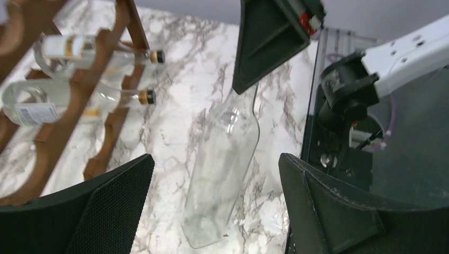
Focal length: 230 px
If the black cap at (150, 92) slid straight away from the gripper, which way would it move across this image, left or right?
Left.
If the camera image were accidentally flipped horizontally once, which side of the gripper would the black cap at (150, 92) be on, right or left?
Right.
